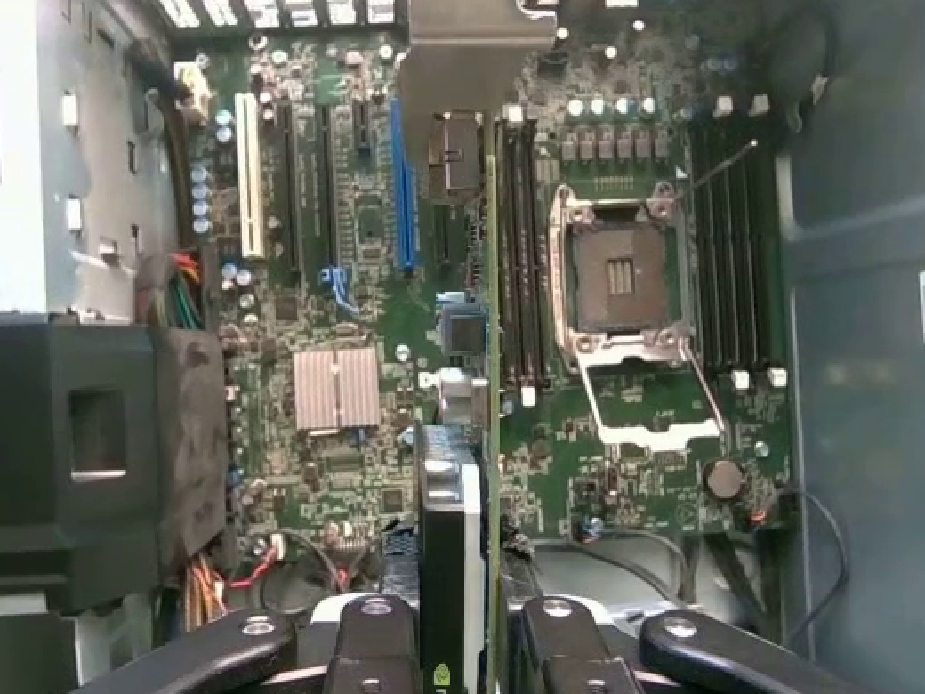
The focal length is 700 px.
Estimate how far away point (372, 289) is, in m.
0.380
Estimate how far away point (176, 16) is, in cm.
35.7
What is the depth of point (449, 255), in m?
0.381
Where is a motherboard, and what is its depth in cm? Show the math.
Pixel: (644, 385)
Edges: (220, 283), (773, 236)
Apparent size = √((773 - 220)² + (283 - 236)²) = 555 px
Actual size ≈ 30.3 cm
Depth = focal length × actual size / apparent size = 700 × 30.3 / 555 = 38.2 cm
